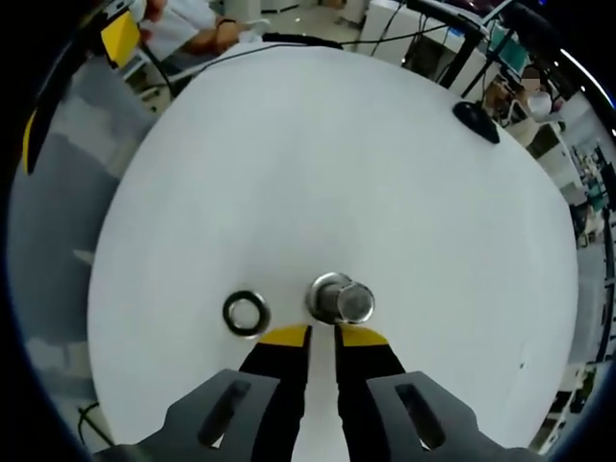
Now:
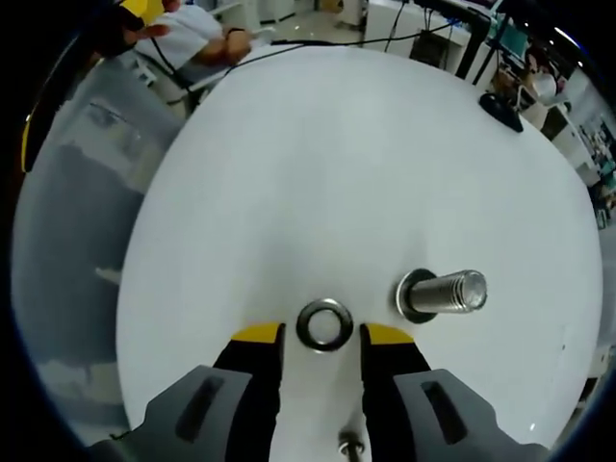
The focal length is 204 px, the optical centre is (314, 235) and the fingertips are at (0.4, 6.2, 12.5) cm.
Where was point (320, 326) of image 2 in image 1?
[241, 313]
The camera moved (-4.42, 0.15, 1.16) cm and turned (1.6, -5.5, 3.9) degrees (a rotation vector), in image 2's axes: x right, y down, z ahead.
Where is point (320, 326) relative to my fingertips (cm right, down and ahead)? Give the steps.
In image 1: (241, 313)
Lens distortion: too large to triangulate
Depth by eye ≈ 12.0 cm
Right of the camera ≈ 0.4 cm
Down from the camera ≈ 5.8 cm
From the fingertips = (right, down, depth) - fingertips = (0.4, 5.8, 12.0) - (0.4, 6.2, 12.5) = (0.0, -0.4, -0.5) cm
Is that point where the fingertips would close? yes
